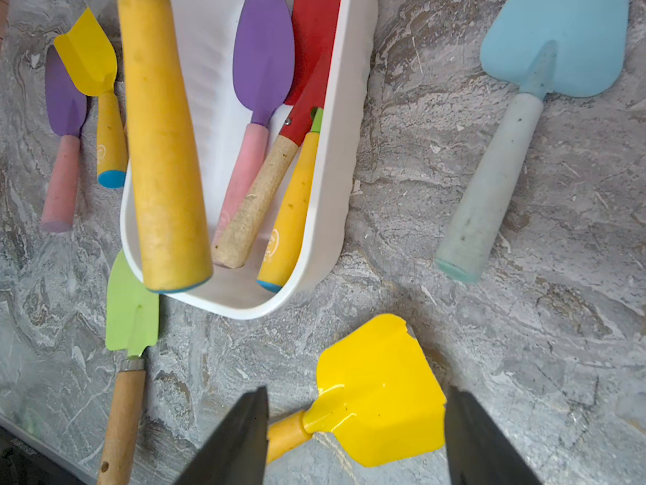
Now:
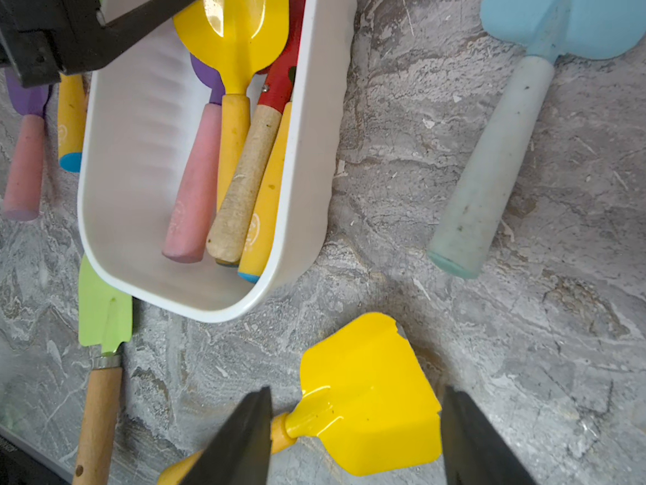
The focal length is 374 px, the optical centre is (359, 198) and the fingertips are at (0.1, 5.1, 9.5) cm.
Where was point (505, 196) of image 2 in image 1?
[502, 212]
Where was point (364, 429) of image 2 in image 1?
[375, 424]
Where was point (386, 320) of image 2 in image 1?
[397, 321]
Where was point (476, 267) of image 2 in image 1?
[477, 272]
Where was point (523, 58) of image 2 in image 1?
[517, 94]
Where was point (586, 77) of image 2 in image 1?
[571, 111]
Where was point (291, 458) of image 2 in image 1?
[306, 454]
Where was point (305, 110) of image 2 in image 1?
[332, 133]
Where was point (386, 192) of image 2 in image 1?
[397, 208]
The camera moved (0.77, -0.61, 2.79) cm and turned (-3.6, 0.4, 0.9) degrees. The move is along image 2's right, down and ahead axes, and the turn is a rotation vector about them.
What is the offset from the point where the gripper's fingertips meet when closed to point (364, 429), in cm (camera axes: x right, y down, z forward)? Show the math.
Match in image 1: (375, 424)
Lens distortion: small
Corrected for the turn = (375, 424) rotated by (3.6, -0.4, -0.9) degrees = (375, 393)
Parallax in y = 393 - 429 = -36 px
Pixels from centre = 393 - 198 = 195 px
Depth = (focal length * move down - pixels from centre * move ahead) / parallax = (374 * (-0.61) - 195 * 2.79) / (-36) = (-228.14 - 544.05) / (-36) = -772.19 / (-36) = 21.4 cm
Right of the camera ≈ 0.3 cm
Down from the camera ≈ 12.4 cm
From the fingertips = (right, down, depth) - fingertips = (0.3, 12.4, 21.4) - (0.1, 5.1, 9.5) = (0.2, 7.3, 11.9) cm
Between the fingers? no
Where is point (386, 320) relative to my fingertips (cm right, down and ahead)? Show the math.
Match in image 1: (397, 321)
Lens distortion: small
Corrected for the turn = (397, 321) rotated by (3.6, -0.4, -0.9) degrees = (395, 295)
Parallax in y = 295 - 320 = -25 px
Pixels from centre = 295 - 198 = 97 px
Depth = (focal length * move down - pixels from centre * move ahead) / parallax = (374 * (-0.61) - 97 * 2.79) / (-25) = (-228.14 - 270.63) / (-25) = -498.77 / (-25) = 20.0 cm
Right of the camera ≈ 1.5 cm
Down from the camera ≈ 6.1 cm
From the fingertips = (right, down, depth) - fingertips = (1.5, 6.1, 20.0) - (0.1, 5.1, 9.5) = (1.4, 1.0, 10.5) cm
Between the fingers? no
